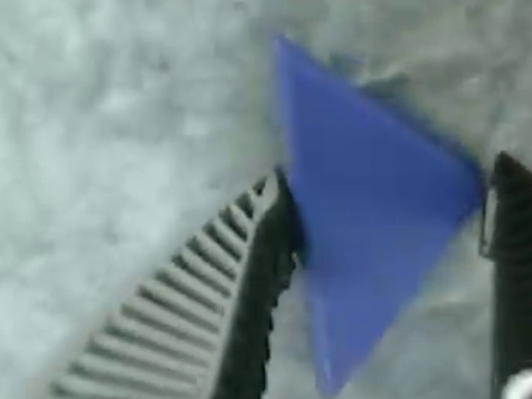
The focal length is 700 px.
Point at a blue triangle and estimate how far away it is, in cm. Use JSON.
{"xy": [382, 193], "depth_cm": 10.9}
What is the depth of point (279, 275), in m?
0.109
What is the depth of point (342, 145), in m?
0.106
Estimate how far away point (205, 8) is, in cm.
10.2
